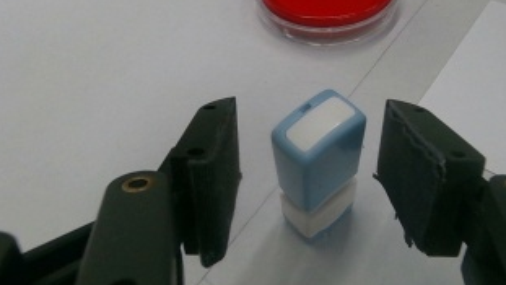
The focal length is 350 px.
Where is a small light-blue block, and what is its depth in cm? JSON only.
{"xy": [316, 165], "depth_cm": 9.0}
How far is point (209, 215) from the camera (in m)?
0.08
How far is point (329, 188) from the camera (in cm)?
10.6
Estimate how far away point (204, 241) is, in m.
0.08
